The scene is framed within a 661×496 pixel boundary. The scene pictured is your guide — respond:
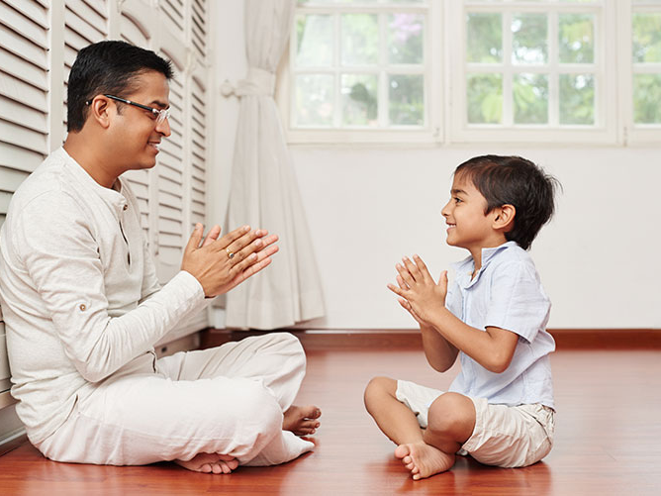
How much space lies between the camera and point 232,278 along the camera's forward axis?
60.6 inches

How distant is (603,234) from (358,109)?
55.8 inches

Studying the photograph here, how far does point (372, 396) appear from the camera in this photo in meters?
1.73

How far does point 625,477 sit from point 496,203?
0.62m

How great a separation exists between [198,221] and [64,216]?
2.12 m

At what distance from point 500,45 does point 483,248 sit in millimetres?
2582

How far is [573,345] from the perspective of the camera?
379 centimetres

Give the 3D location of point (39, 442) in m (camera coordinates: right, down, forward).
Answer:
(-0.60, 0.40, 1.54)

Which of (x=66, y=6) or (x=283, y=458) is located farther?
(x=66, y=6)

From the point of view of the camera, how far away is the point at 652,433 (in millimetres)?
1906

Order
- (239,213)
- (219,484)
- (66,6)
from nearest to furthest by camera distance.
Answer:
(219,484), (66,6), (239,213)

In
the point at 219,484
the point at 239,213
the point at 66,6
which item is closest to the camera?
the point at 219,484

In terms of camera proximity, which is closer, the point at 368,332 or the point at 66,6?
the point at 66,6

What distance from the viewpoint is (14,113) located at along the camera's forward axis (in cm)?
166

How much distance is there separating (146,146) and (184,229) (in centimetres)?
166

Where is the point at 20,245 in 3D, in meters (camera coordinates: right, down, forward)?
(-0.60, -0.01, 1.45)

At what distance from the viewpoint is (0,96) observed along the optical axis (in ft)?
5.27

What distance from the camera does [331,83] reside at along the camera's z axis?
4.00 meters

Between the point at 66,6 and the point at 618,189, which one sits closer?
the point at 66,6

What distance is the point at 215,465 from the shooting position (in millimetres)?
1517

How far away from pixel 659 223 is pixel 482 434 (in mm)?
2795

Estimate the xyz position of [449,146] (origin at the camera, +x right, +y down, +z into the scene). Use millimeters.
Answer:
(615, -526, 3890)

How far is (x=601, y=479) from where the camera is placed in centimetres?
149
